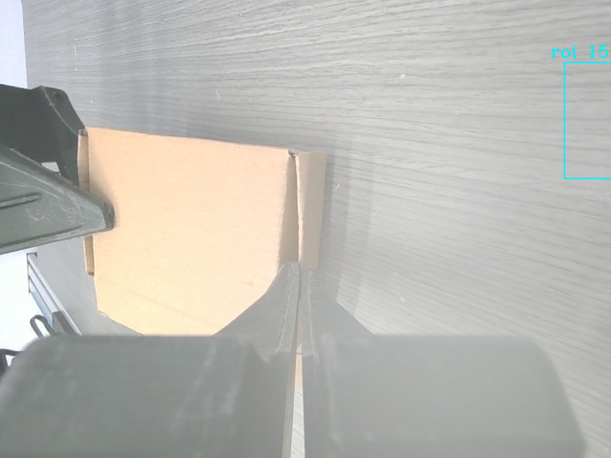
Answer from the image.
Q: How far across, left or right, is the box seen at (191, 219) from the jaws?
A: 1.9 inches left
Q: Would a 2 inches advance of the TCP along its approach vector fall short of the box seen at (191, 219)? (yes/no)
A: no
